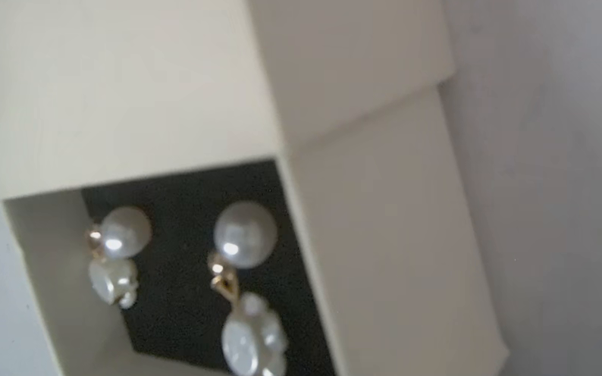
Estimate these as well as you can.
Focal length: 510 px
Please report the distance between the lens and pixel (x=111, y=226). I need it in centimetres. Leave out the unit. 10
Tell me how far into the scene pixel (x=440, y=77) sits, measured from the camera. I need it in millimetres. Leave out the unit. 61
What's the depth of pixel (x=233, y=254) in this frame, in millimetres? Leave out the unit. 85
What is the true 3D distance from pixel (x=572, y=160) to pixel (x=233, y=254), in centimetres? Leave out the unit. 5
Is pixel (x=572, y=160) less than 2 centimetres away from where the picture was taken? no
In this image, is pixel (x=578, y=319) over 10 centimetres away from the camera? no
